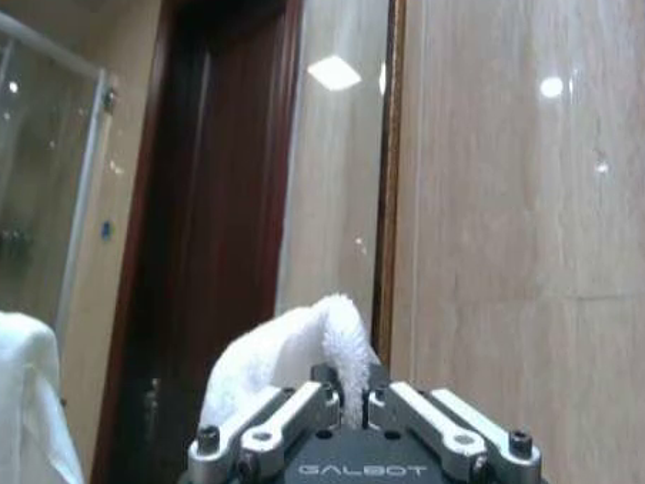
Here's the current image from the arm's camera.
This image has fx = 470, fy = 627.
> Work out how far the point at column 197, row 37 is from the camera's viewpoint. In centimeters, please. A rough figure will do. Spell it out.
One hundred sixty centimetres
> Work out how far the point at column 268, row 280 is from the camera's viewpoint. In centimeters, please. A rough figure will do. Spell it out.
One hundred four centimetres
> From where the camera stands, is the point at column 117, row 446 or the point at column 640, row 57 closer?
The point at column 640, row 57
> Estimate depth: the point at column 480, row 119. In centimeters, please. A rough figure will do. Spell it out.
Seventy-eight centimetres
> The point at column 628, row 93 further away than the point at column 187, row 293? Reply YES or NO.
NO
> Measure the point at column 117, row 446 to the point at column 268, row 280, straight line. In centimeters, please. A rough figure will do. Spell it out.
Sixty-nine centimetres
